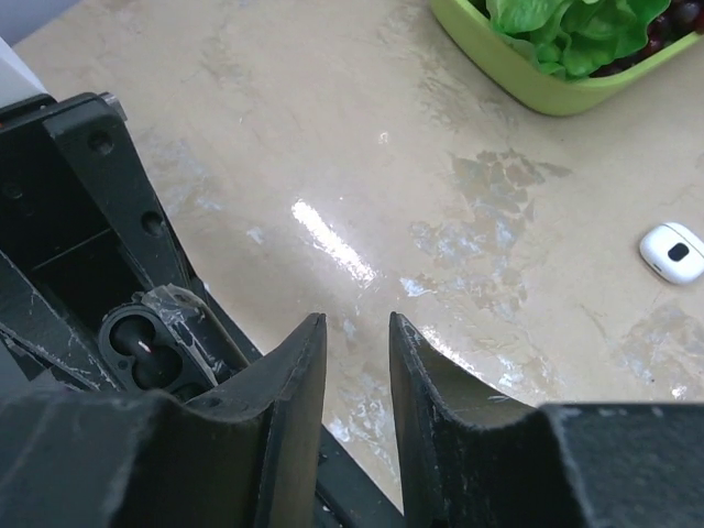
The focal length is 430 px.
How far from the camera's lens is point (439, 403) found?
7.3 centimetres

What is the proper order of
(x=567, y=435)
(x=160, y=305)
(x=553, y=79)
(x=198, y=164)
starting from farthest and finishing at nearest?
(x=198, y=164) > (x=553, y=79) > (x=160, y=305) > (x=567, y=435)

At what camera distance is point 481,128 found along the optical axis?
0.446m

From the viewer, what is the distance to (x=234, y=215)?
431 mm

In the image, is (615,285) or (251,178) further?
(251,178)

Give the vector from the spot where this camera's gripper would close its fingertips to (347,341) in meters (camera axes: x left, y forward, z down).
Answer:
(0.011, 0.238, 0.045)

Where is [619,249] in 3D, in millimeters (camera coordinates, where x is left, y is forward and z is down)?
(-241, 399, -20)

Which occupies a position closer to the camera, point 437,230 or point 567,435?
point 567,435

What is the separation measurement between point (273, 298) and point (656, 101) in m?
0.440

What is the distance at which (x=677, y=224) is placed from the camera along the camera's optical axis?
0.382 m

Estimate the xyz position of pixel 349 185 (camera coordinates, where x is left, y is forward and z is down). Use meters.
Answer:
(0.012, 0.434, -0.085)

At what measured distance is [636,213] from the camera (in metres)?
0.408

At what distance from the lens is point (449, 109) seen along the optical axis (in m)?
0.455

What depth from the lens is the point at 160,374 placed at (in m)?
0.152

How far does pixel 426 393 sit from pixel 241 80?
1.602 ft

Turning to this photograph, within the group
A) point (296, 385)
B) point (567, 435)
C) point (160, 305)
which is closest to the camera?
point (567, 435)

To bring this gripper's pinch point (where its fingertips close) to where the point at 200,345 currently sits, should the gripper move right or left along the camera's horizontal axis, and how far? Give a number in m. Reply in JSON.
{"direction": "left", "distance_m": 0.052}

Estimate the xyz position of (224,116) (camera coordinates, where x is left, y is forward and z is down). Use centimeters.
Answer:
(14.8, 46.9, -16.8)

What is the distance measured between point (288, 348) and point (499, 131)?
16.01 inches

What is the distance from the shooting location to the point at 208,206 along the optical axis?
0.436 metres

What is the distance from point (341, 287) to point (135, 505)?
0.371 metres

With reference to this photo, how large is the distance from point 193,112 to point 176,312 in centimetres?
39.9

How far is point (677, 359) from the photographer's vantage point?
36.7cm

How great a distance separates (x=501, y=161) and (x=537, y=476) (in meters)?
0.438

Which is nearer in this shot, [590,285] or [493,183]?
[590,285]

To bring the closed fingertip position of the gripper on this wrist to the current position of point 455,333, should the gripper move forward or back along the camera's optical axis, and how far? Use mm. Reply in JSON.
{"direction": "forward", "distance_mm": 234}

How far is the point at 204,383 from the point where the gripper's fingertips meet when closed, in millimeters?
57
